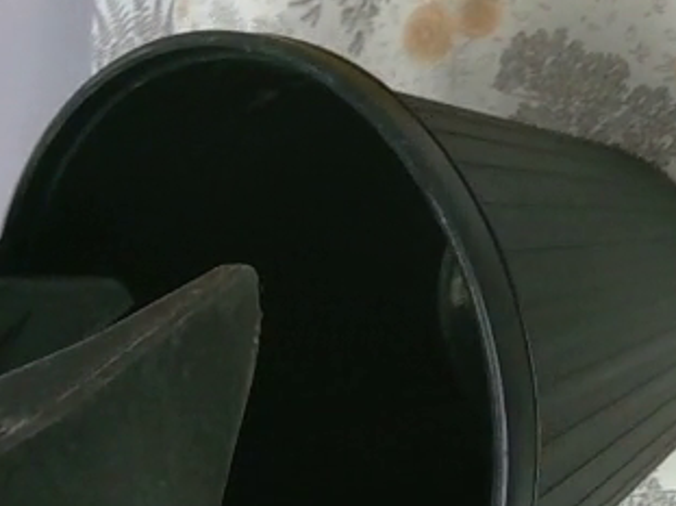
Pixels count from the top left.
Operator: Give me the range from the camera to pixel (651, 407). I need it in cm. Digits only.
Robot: 35.2
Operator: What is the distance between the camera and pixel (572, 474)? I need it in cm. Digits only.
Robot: 28.4
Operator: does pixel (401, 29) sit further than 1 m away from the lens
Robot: no
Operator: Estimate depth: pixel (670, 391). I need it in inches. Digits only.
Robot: 14.8
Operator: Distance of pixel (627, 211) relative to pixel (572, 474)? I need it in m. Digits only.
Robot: 0.127
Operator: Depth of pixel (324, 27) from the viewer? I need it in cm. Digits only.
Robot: 65.7
